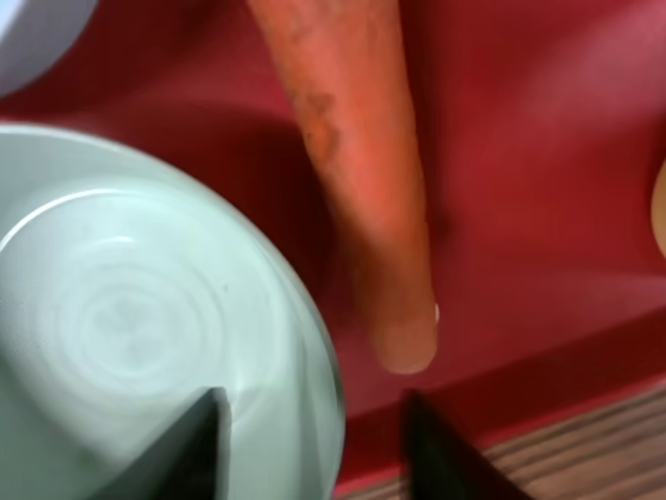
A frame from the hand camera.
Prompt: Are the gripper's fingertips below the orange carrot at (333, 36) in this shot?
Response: yes

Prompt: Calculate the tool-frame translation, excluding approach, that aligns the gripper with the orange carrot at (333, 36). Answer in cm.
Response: right by 0.4 / up by 7.1

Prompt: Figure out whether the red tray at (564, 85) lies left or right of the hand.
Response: right

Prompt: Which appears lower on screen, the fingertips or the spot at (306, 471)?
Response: the spot at (306, 471)

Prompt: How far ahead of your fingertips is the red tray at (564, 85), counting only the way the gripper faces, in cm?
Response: 6.1

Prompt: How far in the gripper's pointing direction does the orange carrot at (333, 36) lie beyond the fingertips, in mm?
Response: 31

